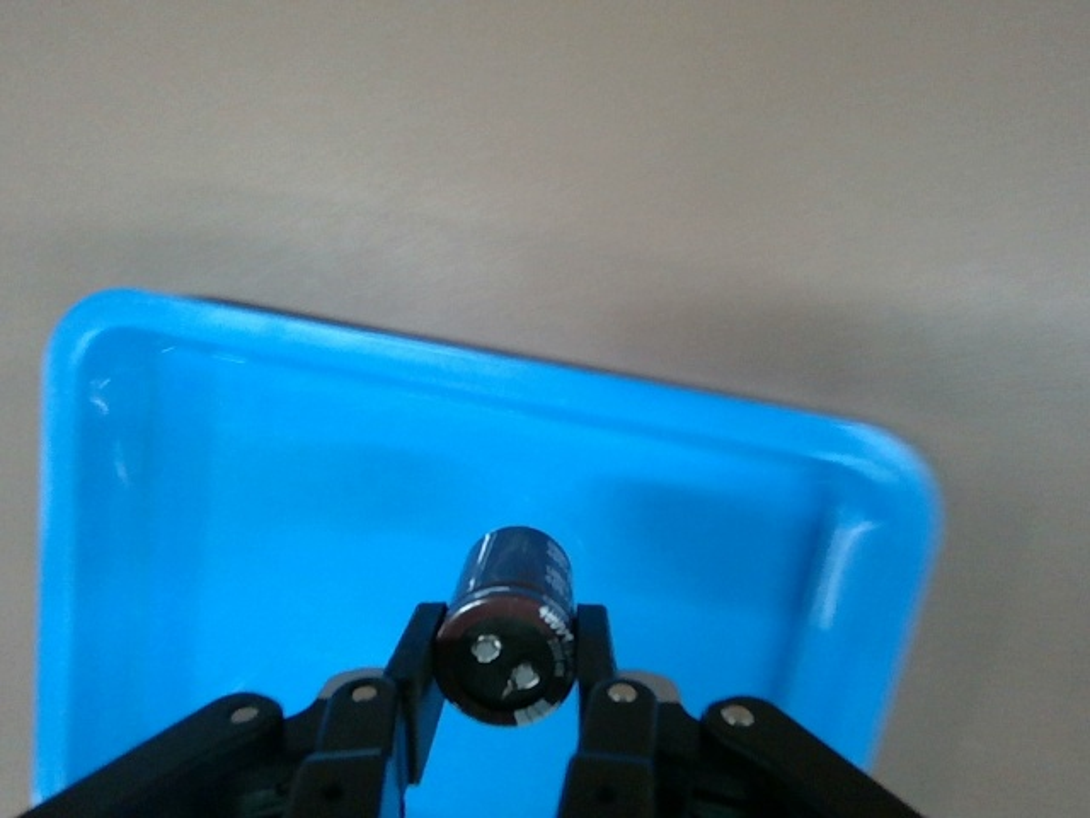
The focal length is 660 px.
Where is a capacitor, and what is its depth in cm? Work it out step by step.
Pixel: (508, 626)
Endpoints: (440, 627), (574, 627)
Size in pixels = 574 − 440 = 134 px
Real size ≈ 2.8 cm
Distance from the camera = focal length × real size ÷ size in pixels = 660 × 2.8 ÷ 134 = 13.8 cm
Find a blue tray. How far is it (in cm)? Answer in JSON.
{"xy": [258, 495], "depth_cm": 28.3}
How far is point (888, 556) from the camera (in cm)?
22.7
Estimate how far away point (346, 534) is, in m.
0.28
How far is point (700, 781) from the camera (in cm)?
10.5
